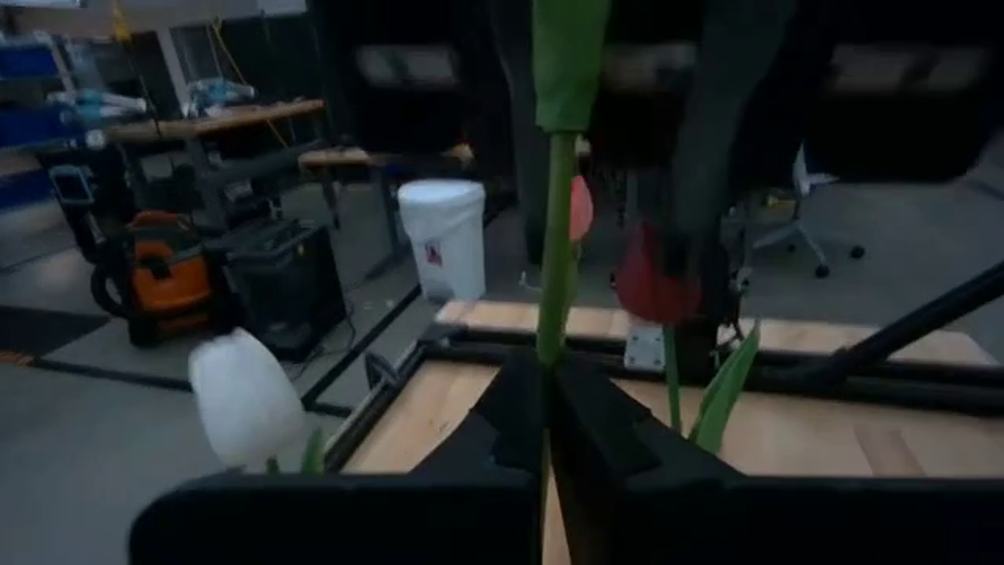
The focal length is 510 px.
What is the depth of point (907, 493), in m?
0.04
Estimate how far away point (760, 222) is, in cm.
326.1
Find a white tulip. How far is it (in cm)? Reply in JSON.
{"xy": [253, 413], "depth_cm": 17.4}
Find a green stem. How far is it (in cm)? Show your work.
Position in the image: (562, 140)
Endpoints: (548, 366), (565, 133)
Size in the image = √((565 - 548)² + (366 - 133)²) = 234 px
True size ≈ 4.4 cm
Distance = focal length × true size / size in the image = 510 × 4.4 / 234 = 9.6 cm
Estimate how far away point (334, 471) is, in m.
0.55
